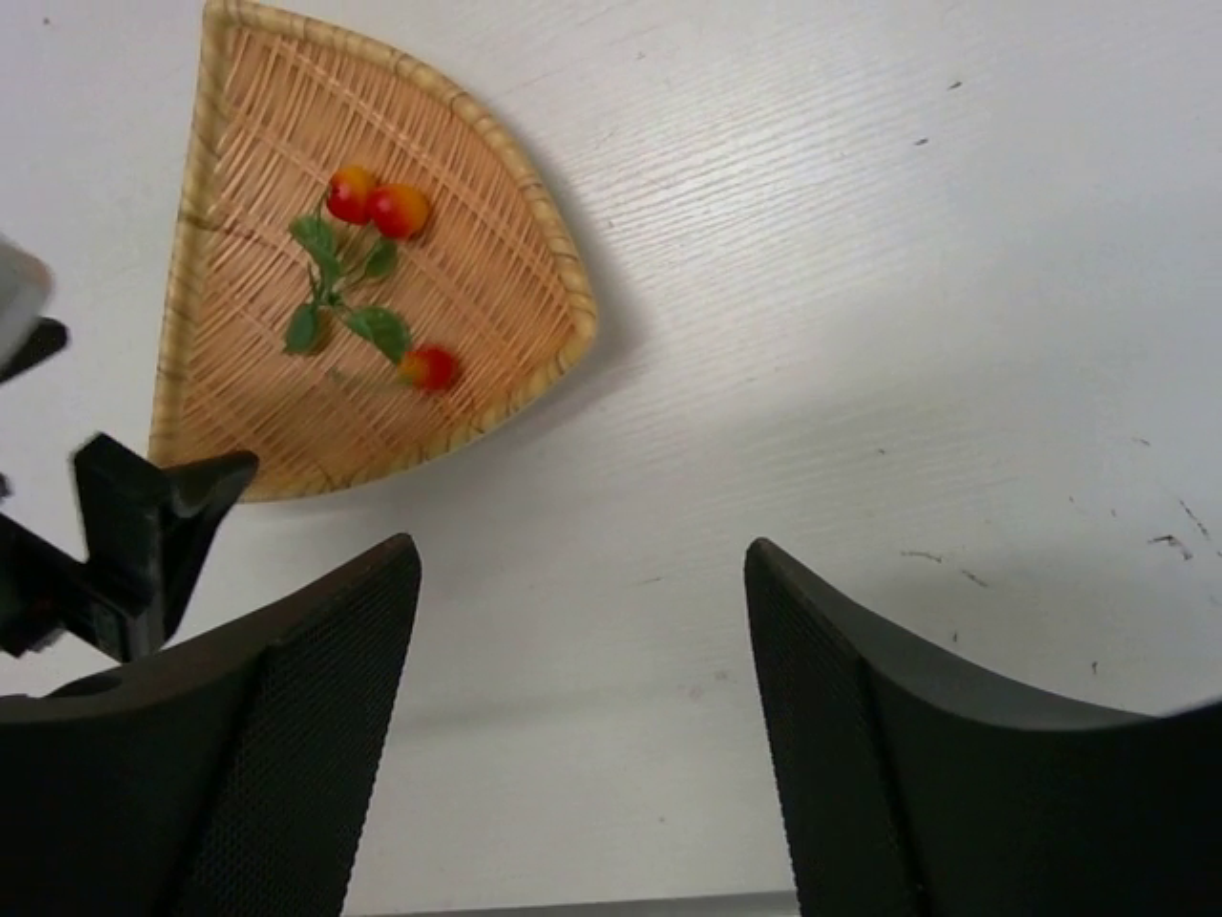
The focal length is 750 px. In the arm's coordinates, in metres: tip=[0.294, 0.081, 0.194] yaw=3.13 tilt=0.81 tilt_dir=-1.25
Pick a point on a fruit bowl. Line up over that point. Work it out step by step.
Fruit bowl: at (302, 96)
Spot straight below the gripper: (737, 457)
Offset right in the picture ≈ -0.199 m
Offset up in the picture ≈ 0.161 m
Picture right, in the arm's axes = (cos(yaw), sin(yaw)) = (cos(3.13), sin(3.13)) = (-1.000, 0.012)
Picture up, in the arm's axes = (-sin(yaw), cos(yaw)) = (-0.012, -1.000)
Move = offset right * picture right + offset up * picture up = -0.199 * (-1.000, 0.012) + 0.161 * (-0.012, -1.000) = (0.197, -0.163) m
Target = tip + move = (0.294, 0.081) + (0.197, -0.163) = (0.491, -0.082) m
Distance to move = sqrt(0.197^2 + (-0.163)^2) = 0.256 m
Lined up already (within 0.02 m)? 0.256 >= 0.02, so no
